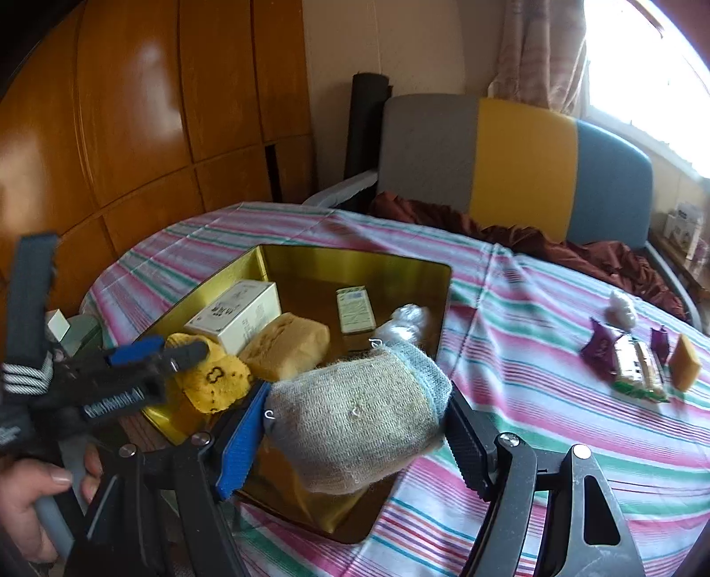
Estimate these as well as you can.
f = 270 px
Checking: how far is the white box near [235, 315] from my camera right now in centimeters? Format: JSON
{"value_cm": 23.7}
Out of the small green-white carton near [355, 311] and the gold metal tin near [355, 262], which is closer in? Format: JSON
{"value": "small green-white carton"}
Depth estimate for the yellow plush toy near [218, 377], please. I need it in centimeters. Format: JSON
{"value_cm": 18.8}
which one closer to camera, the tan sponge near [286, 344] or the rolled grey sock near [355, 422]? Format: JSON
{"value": "rolled grey sock"}
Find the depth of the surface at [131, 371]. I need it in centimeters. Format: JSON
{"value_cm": 10.2}
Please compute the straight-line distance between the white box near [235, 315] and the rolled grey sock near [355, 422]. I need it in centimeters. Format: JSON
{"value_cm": 18.5}
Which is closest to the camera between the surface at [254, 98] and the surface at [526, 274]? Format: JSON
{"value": "surface at [526, 274]"}
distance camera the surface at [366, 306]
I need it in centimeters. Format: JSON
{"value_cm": 27.5}
